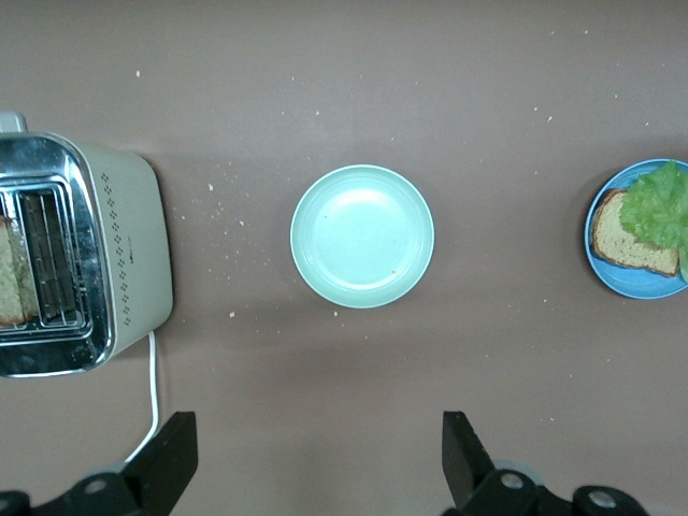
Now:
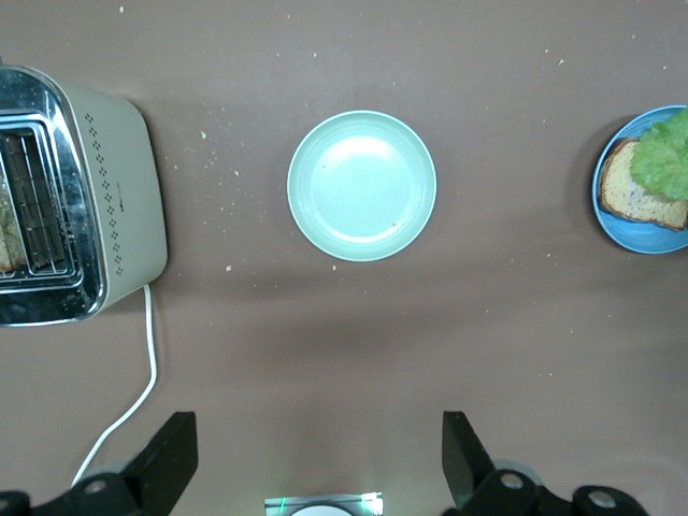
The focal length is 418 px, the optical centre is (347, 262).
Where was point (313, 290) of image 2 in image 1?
[315, 336]
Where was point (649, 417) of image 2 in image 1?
[654, 463]
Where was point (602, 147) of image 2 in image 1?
[592, 198]
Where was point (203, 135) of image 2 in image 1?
[210, 188]
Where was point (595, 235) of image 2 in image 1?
[589, 281]
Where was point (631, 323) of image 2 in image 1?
[629, 367]
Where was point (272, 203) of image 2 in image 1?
[275, 251]
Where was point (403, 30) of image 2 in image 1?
[400, 90]
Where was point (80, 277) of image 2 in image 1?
[89, 329]
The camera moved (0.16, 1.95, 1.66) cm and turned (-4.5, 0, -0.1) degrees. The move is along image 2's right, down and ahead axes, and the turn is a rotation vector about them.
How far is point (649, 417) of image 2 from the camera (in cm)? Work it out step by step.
Same point in image 1: (654, 463)
Lens distortion: small
With the camera's turn undone = (654, 463) rotated by (4.5, 0, 0.1) degrees = (643, 424)
Shift in y = 424 - 417 = 7 px, too small to triangulate
Depth by eye ≈ 66.9 cm
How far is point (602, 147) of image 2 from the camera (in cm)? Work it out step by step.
Same point in image 1: (592, 198)
Lens distortion: small
With the camera's turn undone = (592, 198) rotated by (4.5, 0, 0.1) degrees = (596, 164)
Shift in y = 164 - 147 = 17 px
Pixels from centre = 164 - 262 = -98 px
Depth = (focal length · move down - pixels from centre · move ahead) / shift = (418 · 1.95 - (-98) · 1.66) / 17 = (815.1 - (-162.68)) / 17 = 977.78 / 17 = 57.5 cm
